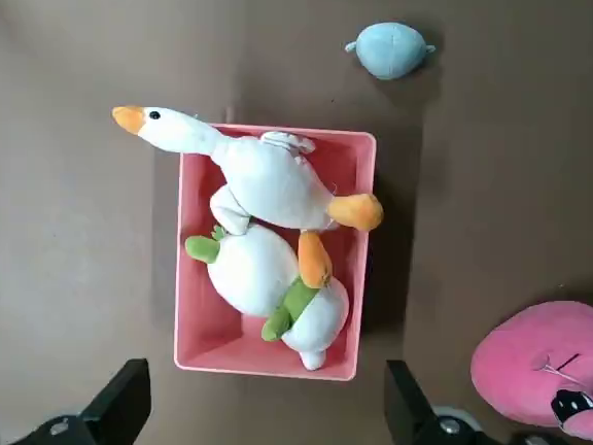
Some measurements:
Q1. What's the z-distance of the surface at 40,44 from the camera in cm?
A1. About 58cm

Q2. Tell me the distance from the viewpoint to the surface at 168,72. Report lengths in cm.
A2. About 58cm

Q3. Quick one: depth of the surface at 457,172 in cm?
A3. About 59cm

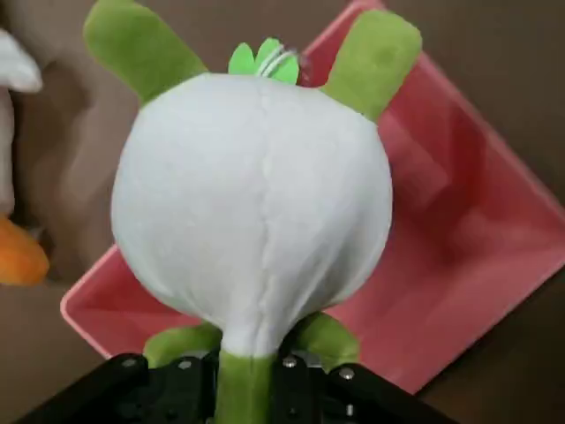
Q4. What's the z-distance of the surface at 52,382 from the camera in cm?
A4. About 37cm

Q5. Tell me the distance from the viewpoint to the surface at 147,179. Report lengths in cm.
A5. About 12cm

Q6. Quick one: depth of the surface at 440,320 in cm?
A6. About 30cm

